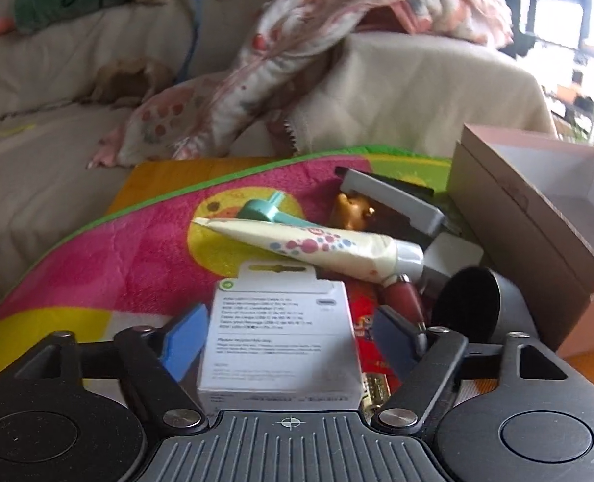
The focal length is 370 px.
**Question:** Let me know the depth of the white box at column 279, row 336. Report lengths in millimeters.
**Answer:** 156 mm.

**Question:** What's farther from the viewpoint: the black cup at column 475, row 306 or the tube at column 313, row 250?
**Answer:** The tube.

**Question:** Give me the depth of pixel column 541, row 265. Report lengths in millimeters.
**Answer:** 183 mm.

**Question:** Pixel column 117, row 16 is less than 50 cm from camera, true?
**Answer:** No.

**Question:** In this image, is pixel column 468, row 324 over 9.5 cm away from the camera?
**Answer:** Yes.

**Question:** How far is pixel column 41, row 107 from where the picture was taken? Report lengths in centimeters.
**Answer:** 83.5 cm.

